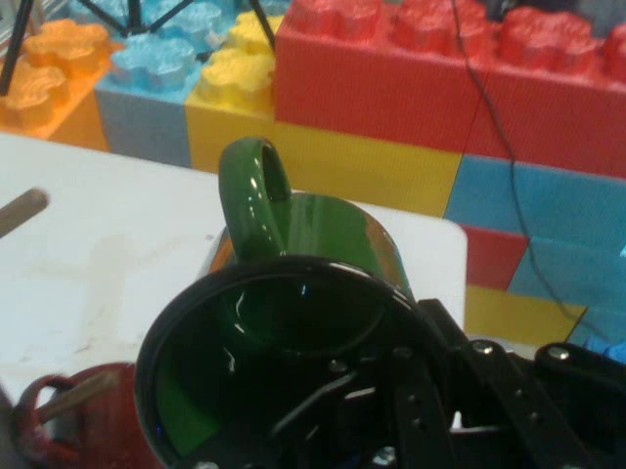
Question: how far away is the surface at [68, 27] from the camera in this shot
Answer: 103.4 centimeters

Question: distance camera the surface at [213, 57]
Answer: 101.9 centimeters

Question: Distance from the surface at [68, 27] to the surface at [213, 57]?
Answer: 25.8 centimeters

Question: Does the surface at [570, 103] or the surface at [432, 240] sit farther from the camera?
Answer: The surface at [570, 103]

Question: What's the camera depth reading for the surface at [541, 214]?
Answer: 98.2 centimeters

Question: how far is it the surface at [541, 214] to the surface at [376, 196]
Answer: 27.2 centimeters

Question: is the surface at [376, 196] further away than 200 centimeters from cam
Yes or no?
Answer: No

Question: What's the z-distance of the surface at [560, 156] from the camera?
Answer: 89.9 centimeters

